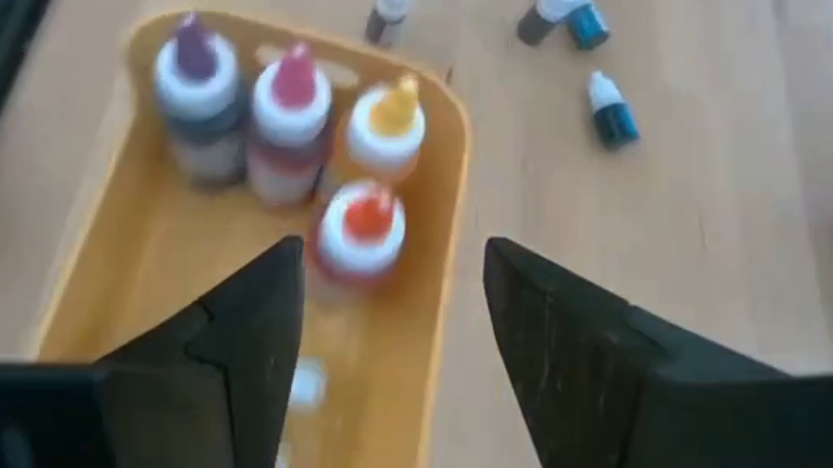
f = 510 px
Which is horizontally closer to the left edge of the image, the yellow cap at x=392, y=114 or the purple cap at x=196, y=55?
the purple cap
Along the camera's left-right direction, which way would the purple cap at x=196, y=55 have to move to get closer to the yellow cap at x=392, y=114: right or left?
right
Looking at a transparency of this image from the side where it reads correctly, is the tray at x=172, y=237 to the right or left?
left
